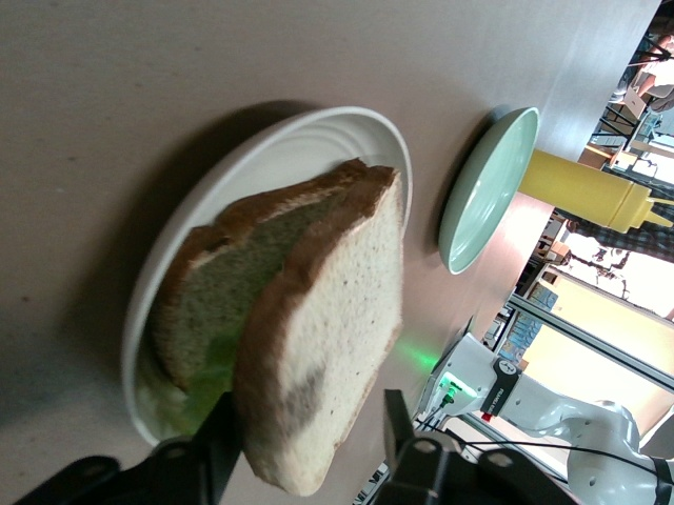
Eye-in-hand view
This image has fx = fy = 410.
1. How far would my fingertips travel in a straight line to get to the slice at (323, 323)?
approximately 0.038 m
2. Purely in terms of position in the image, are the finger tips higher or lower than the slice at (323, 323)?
lower
